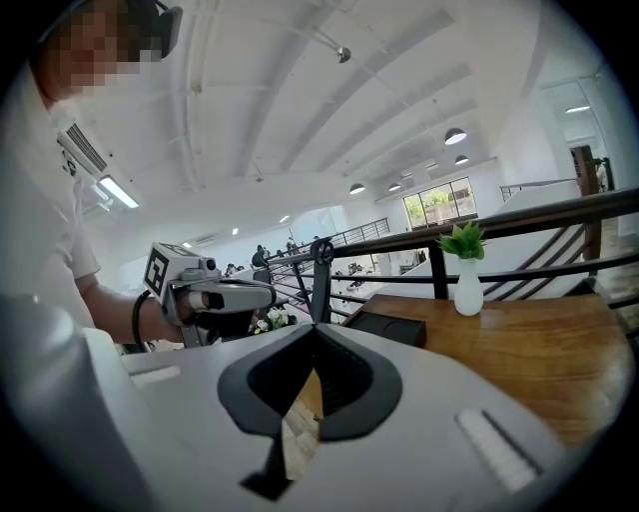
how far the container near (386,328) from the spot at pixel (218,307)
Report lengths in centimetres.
44.9
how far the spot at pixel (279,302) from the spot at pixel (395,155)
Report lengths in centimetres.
647.4
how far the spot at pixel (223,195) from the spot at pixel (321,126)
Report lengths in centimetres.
322.9
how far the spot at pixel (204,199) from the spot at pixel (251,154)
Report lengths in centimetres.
183.6
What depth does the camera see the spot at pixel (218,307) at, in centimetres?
15.7
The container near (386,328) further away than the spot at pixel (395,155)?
nope
